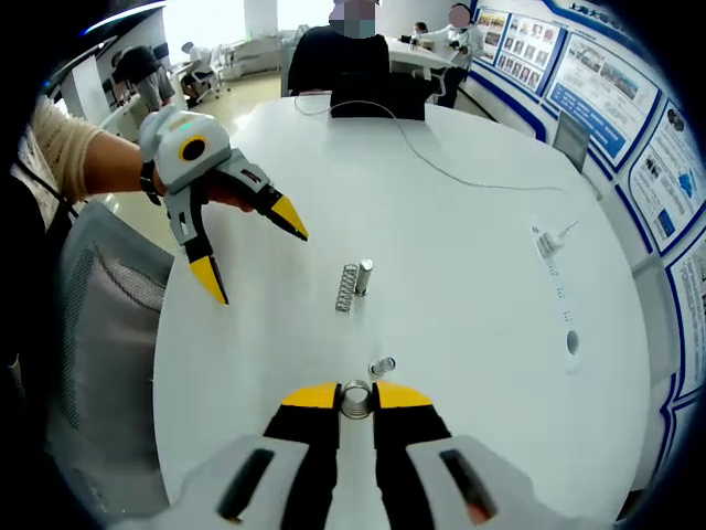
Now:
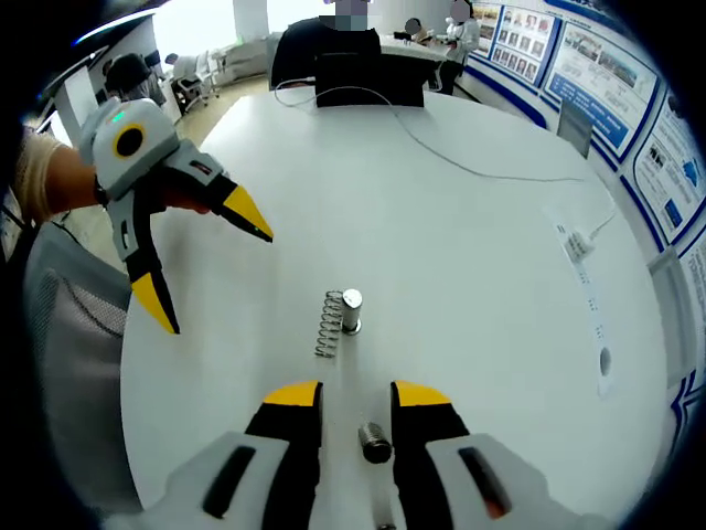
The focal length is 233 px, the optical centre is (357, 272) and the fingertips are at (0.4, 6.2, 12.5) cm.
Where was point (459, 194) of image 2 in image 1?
[448, 200]
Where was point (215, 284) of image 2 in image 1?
[255, 265]
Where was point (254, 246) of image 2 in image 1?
[287, 240]
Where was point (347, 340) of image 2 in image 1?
[358, 300]
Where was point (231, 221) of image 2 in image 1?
[274, 221]
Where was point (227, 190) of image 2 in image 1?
[274, 198]
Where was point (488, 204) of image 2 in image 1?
[472, 209]
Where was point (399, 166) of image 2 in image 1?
[401, 175]
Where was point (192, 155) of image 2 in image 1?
[243, 164]
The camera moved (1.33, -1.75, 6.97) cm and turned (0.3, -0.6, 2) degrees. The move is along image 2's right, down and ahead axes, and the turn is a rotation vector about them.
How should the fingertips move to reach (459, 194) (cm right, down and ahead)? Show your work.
Same point in image 1: (448, 200)
Lens distortion: too large to triangulate
Estimated depth: about 25.8 cm
Right of the camera: about 12.7 cm
Down from the camera: about -9.7 cm
Offset = (right, down, depth) - fingertips = (12.7, -9.7, 25.8) - (0.4, 6.2, 12.5) = (12.3, -15.9, 13.3) cm
Is that point where the fingertips would close? no
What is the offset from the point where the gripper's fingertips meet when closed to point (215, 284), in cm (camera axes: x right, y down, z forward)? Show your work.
Same point in image 1: (255, 265)
Lens distortion: too large to triangulate
Estimated depth: about 18.9 cm
Right of the camera: about -13.3 cm
Down from the camera: about 1.1 cm
Offset = (right, down, depth) - fingertips = (-13.3, 1.1, 18.9) - (0.4, 6.2, 12.5) = (-13.7, -5.1, 6.4) cm
Is that point where the fingertips would close? no
